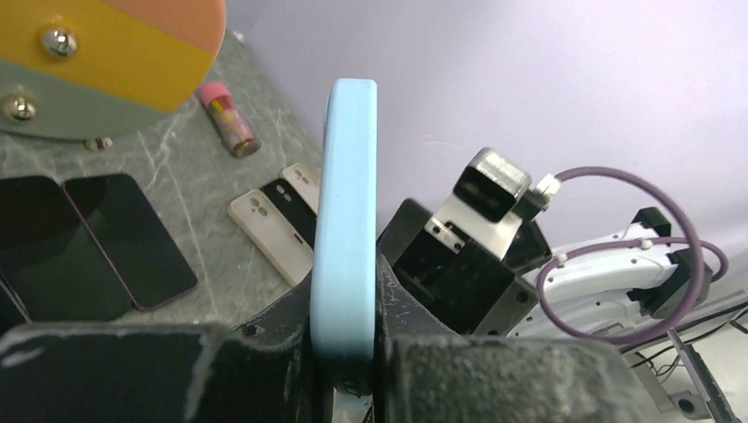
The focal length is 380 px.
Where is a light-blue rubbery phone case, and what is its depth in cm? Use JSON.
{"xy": [344, 270], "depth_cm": 7.2}
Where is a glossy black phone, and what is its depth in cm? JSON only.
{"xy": [108, 197], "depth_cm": 37.8}
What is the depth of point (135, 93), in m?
0.350
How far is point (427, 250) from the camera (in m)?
0.272
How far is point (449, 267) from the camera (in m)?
0.269
